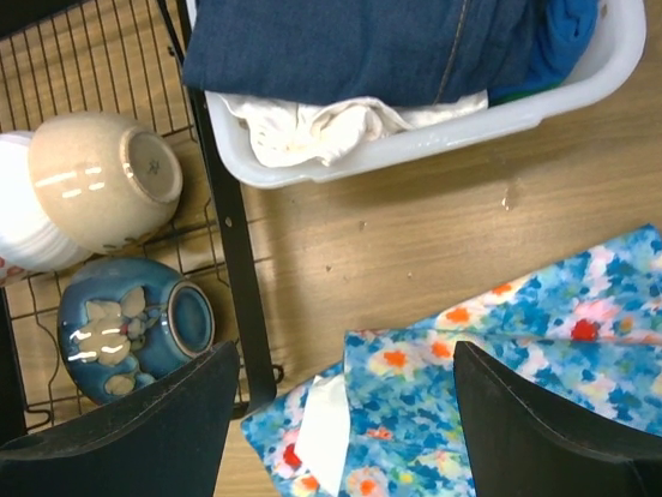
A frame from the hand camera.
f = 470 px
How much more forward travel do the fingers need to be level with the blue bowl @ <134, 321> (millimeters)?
115 mm
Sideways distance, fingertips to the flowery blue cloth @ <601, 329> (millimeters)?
right 187 mm
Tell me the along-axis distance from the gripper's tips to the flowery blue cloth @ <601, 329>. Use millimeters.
123 mm
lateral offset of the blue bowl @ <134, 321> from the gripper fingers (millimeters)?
left 152 mm
